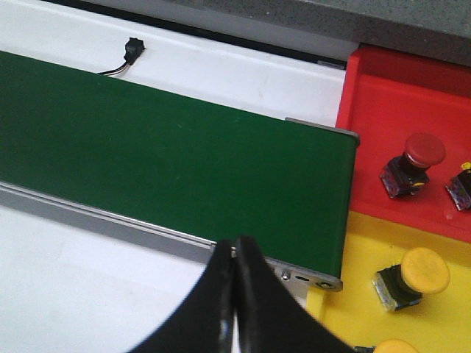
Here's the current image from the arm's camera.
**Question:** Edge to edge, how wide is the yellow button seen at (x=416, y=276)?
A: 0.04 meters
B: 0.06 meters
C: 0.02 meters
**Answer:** A

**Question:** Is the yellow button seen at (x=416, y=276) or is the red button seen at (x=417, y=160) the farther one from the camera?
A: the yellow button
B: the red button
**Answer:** B

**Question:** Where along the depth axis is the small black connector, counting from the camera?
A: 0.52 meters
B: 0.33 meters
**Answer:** A

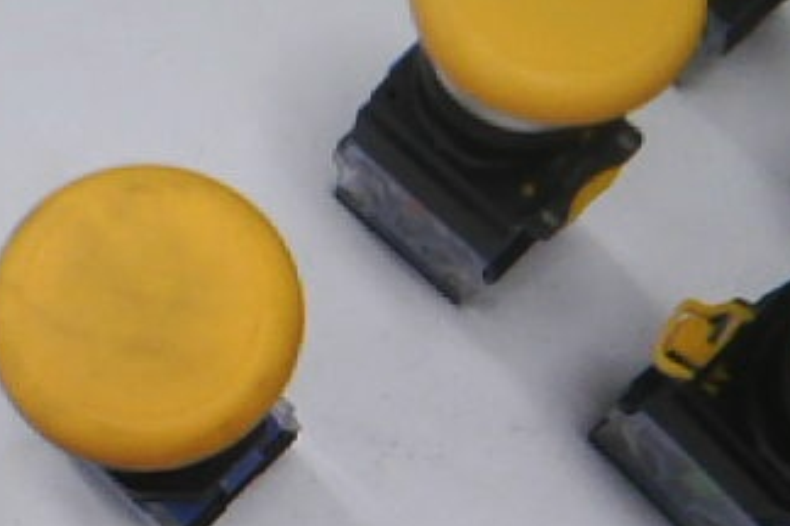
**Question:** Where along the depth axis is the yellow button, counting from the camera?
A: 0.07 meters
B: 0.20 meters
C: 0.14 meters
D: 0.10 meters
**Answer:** C

